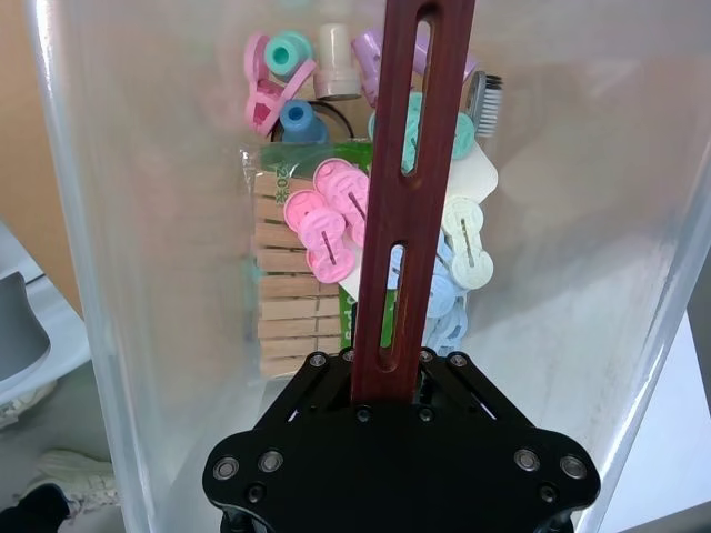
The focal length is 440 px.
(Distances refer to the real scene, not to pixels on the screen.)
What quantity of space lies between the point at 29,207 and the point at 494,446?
394mm

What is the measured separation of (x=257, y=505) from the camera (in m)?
0.100

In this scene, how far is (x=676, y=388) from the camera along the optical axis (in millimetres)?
403

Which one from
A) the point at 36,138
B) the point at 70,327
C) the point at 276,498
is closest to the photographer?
the point at 276,498

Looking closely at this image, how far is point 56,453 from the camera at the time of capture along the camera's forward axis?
3.559ft

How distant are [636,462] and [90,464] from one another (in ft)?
3.903

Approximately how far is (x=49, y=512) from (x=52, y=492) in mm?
44

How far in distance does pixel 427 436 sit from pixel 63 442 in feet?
4.224

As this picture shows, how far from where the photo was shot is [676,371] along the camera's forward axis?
1.299ft

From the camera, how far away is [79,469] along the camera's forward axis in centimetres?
107.2

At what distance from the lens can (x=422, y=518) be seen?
96 mm

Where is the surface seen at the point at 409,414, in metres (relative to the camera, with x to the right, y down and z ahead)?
(0.016, 0.042, 0.123)

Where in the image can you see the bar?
(406,212)

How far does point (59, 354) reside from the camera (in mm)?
670

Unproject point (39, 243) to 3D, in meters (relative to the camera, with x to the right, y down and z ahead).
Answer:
(-0.263, -0.020, 0.362)

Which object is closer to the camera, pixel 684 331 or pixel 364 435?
pixel 364 435

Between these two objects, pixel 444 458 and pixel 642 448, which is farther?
pixel 642 448

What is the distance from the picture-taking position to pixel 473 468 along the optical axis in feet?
0.354
